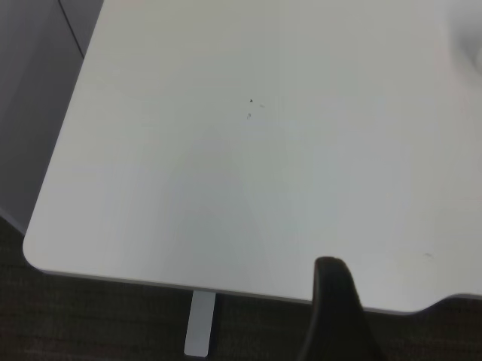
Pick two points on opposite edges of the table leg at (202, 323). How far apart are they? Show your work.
Actual size ≈ 6.7 cm
Edge pixels: (188, 322), (210, 325)
Size in pixels = √((210 - 188)² + (325 - 322)²) = 22 px
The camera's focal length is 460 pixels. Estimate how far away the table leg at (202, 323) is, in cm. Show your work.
Depth = focal length × actual size / size in pixels = 460 × 6.7 / 22 = 140.1 cm
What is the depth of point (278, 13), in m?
0.640
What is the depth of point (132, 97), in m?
0.579
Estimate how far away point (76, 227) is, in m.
0.502
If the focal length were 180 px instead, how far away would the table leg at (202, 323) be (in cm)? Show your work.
Depth = focal length × actual size / size in pixels = 180 × 6.7 / 22 = 54.8 cm
